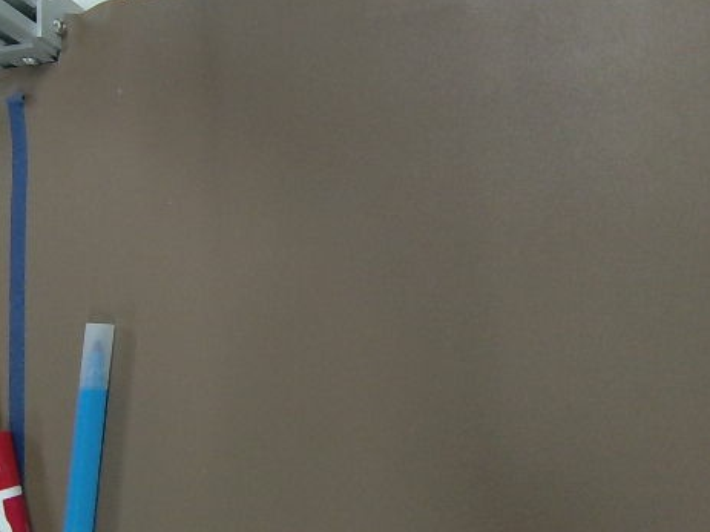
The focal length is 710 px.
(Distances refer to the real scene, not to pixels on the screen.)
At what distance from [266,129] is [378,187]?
71 mm

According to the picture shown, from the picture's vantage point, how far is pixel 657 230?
340mm

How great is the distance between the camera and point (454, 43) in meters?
0.369

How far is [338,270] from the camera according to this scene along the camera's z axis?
14.50 inches

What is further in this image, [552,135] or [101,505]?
[101,505]

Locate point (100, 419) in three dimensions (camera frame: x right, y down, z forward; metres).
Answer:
(-0.137, 0.083, 0.378)

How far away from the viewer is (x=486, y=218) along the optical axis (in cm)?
35.6

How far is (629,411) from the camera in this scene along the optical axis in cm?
33.4

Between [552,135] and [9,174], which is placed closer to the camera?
[552,135]

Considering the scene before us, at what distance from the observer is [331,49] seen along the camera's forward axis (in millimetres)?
381

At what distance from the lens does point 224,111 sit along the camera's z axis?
0.390 meters

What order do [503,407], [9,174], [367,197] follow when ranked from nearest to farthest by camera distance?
1. [503,407]
2. [367,197]
3. [9,174]

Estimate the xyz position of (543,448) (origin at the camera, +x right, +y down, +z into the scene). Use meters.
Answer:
(0.089, 0.087, 0.339)

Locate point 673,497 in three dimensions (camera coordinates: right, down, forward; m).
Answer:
(0.144, 0.105, 0.326)

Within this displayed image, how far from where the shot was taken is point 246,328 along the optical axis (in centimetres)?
37.5

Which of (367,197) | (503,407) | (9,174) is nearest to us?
(503,407)

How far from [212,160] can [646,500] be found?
275 millimetres

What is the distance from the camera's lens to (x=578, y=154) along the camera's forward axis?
351 mm

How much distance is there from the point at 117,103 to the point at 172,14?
6.0 centimetres

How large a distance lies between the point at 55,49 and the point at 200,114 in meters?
0.098

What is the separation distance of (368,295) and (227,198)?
9.5 centimetres

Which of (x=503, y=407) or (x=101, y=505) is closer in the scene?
(x=503, y=407)

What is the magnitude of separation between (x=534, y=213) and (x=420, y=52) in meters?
0.103
